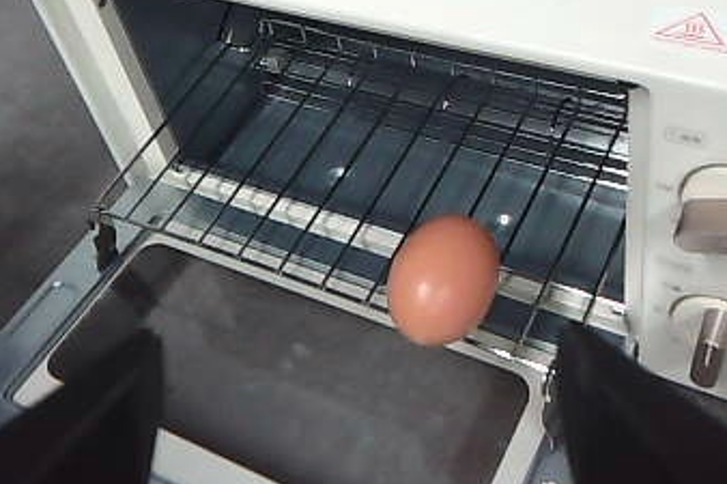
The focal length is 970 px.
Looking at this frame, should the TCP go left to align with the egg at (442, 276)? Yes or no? No
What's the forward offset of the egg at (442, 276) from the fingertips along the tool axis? 25.3 cm ahead.
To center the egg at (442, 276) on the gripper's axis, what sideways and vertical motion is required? The gripper should go 3.5 cm to the right and 13.6 cm down.
